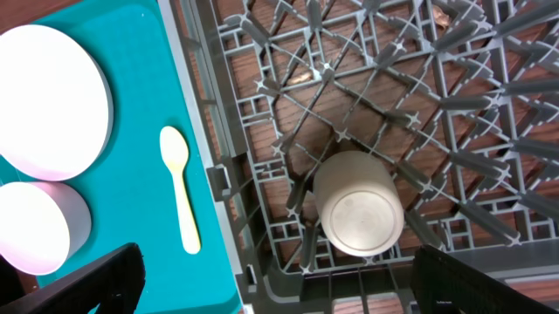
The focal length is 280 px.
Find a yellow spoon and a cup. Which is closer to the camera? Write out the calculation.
Yellow spoon: pixel (171, 139), depth ≈ 32.8 cm
Cup: pixel (358, 200), depth ≈ 19.4 cm
Comparison: 19.4 < 32.8
Answer: cup
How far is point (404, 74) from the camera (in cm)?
26.4
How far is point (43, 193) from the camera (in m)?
0.340
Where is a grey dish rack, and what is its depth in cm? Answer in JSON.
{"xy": [295, 283], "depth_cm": 30.8}
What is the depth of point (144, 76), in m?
0.334
